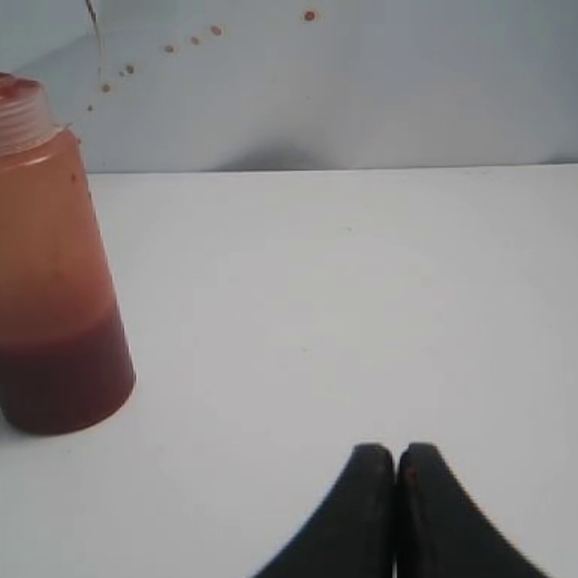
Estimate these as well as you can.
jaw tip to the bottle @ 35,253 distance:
29.7 cm
